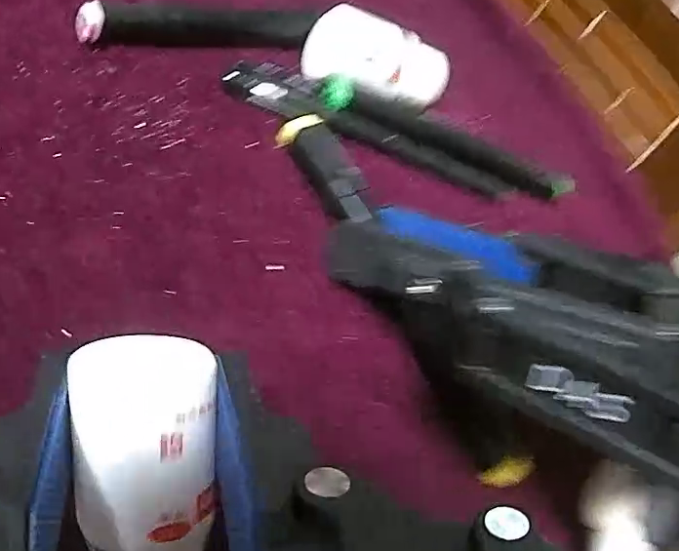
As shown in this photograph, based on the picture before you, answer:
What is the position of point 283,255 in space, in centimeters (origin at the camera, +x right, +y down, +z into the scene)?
(-1.9, -0.7, 19.9)

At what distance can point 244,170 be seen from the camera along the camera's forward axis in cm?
20.9

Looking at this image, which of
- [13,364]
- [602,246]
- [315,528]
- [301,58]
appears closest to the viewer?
[315,528]

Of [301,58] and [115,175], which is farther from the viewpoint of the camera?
[301,58]

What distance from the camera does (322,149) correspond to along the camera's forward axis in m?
0.218

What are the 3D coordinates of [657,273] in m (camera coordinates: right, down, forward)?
(0.121, 0.002, 0.202)

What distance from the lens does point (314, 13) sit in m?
0.273

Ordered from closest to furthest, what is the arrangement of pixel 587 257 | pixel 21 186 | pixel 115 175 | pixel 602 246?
pixel 21 186
pixel 115 175
pixel 587 257
pixel 602 246

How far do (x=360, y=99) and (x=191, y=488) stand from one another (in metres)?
0.185

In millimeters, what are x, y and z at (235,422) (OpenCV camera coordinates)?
(-16, 25, 98)

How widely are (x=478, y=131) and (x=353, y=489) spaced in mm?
268

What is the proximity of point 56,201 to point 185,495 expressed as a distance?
0.342ft

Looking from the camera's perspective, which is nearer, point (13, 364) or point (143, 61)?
point (13, 364)

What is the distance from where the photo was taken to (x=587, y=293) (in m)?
0.199

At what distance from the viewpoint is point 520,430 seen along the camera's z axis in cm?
20.3

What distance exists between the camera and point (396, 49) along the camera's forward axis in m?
0.250

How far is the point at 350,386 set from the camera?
0.186m

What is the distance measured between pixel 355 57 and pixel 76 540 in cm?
20.4

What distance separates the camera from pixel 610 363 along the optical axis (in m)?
0.124

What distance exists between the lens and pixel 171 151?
0.196 meters

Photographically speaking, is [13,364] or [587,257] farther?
[587,257]

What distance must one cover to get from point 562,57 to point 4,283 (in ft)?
3.254

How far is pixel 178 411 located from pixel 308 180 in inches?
5.38
